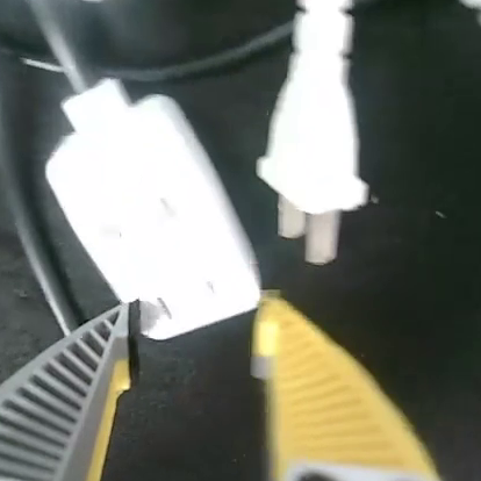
Query: Would you mind estimating how wide the outlet socket @ (152, 216) is?
(a) 2.0 centimetres (b) 9.6 centimetres (c) 3.4 centimetres (d) 5.7 centimetres
Result: c
Query: Longest side of the outlet socket @ (152, 216) — how long?
(a) 5.9 centimetres (b) 2.9 centimetres
Result: a
Query: How far off is the outlet socket @ (152, 216) from the loose plug @ (316, 141)?
(a) 3.7 centimetres (b) 2.2 centimetres
Result: a
